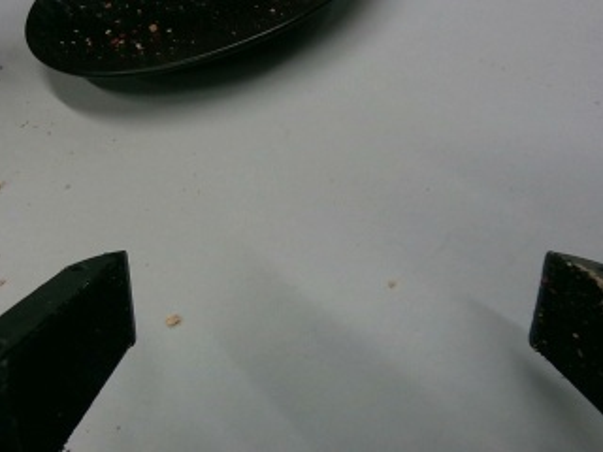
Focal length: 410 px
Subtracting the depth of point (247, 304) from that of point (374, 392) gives -2 cm.
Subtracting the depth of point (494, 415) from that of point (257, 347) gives 2 cm.
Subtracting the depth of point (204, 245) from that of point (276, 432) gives -4 cm.
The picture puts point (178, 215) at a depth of 15 cm.
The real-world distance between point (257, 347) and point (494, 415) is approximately 6 cm.
